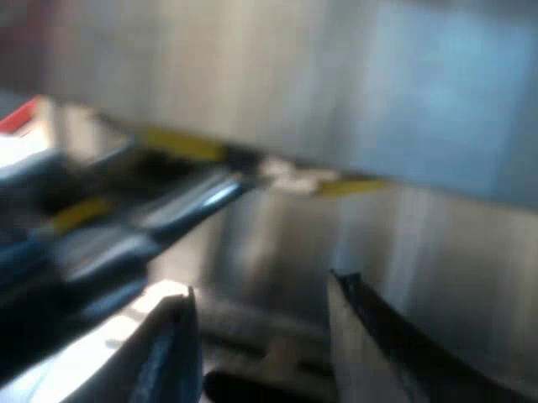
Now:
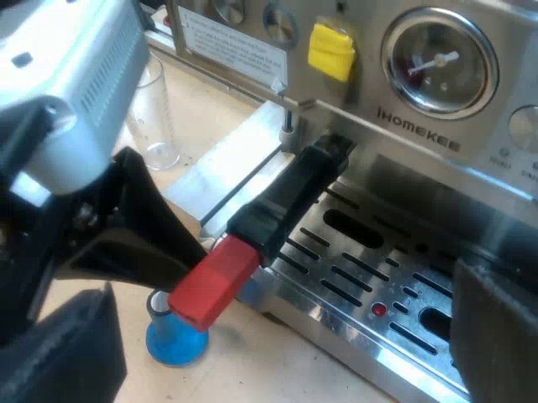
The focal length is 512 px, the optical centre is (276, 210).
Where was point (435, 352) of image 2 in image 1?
out of view
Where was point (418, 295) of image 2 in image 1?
out of view
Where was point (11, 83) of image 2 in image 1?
out of view
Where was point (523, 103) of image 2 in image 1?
out of view
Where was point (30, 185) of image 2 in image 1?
out of view
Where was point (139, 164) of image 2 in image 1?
out of view
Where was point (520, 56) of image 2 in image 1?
out of view
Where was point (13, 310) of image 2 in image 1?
out of view
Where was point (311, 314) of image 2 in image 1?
out of view
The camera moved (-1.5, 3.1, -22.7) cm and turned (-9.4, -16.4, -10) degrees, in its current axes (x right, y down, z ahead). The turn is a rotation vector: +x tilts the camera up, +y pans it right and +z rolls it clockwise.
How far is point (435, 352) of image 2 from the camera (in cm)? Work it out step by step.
In image 1: out of view, so can't triangulate
Depth by eye ≈ 36.2 cm
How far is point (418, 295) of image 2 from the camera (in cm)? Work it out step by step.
In image 1: out of view, so can't triangulate
Depth by eye ≈ 38.9 cm
